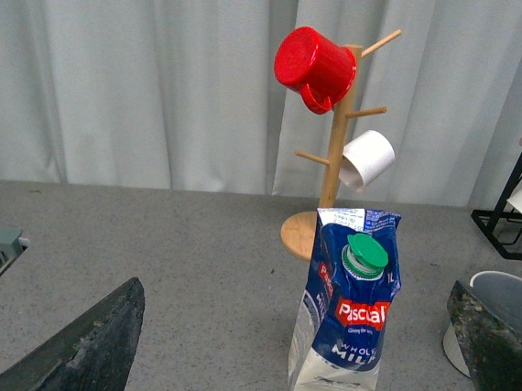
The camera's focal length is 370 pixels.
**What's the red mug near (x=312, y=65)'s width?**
Just about 6.7 cm.

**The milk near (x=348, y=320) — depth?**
Depth: 25.4 cm.

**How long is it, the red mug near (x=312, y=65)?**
It comes to about 9.4 cm.

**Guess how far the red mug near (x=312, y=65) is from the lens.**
Close to 38.6 cm.

